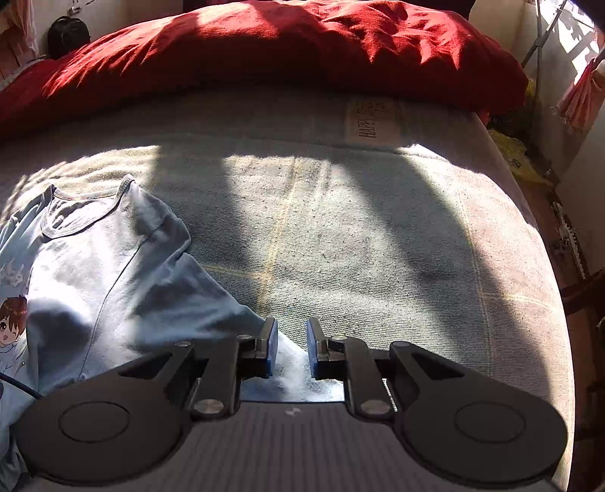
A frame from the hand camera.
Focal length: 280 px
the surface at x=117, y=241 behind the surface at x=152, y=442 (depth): 206 mm
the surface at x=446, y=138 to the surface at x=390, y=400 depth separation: 291 mm
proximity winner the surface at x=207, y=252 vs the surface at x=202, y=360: the surface at x=202, y=360
